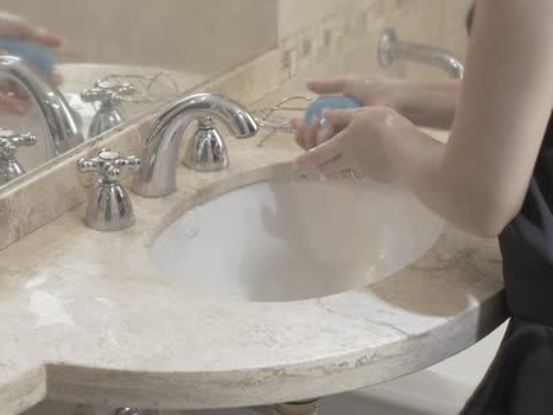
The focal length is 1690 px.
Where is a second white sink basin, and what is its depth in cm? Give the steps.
Position in the image: (294, 240)
Edges: (152, 256), (442, 223)
Span in pixels = √((442 - 152)² + (256 - 223)²) = 292 px
True span ≈ 38.0 cm
Depth = focal length × true span / span in pixels = 1690 × 38.0 / 292 = 219.9 cm
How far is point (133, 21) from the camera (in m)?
2.193
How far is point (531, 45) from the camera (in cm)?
169.3
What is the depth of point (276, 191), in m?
2.226
